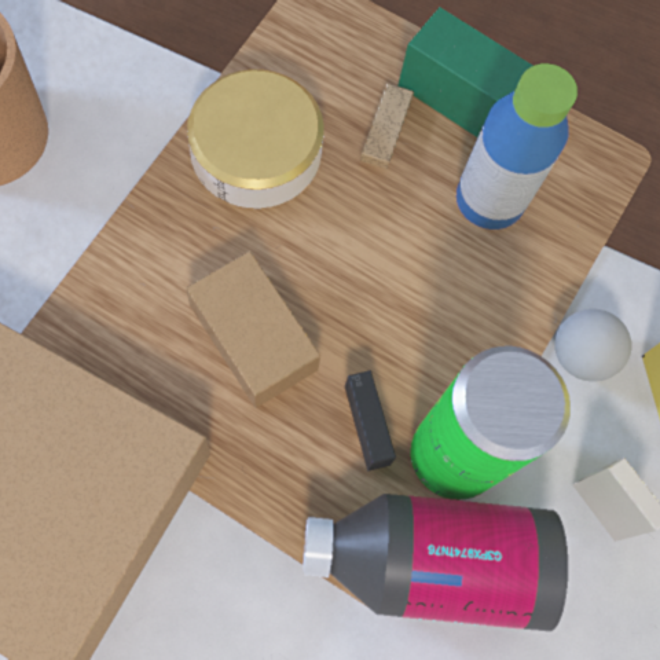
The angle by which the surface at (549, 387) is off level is 0°.
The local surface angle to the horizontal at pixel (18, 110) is 89°.
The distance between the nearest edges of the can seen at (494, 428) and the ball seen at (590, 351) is 5 centimeters.
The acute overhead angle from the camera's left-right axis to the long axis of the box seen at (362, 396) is 75°.
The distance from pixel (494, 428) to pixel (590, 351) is 14 centimeters.
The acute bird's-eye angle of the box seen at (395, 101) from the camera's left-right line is 72°.
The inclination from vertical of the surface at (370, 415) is 90°.
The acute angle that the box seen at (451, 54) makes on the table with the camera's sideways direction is 36°.
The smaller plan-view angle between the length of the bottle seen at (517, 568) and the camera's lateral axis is 4°.
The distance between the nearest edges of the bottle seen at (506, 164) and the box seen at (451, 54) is 1 centimeter.
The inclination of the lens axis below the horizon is 71°.
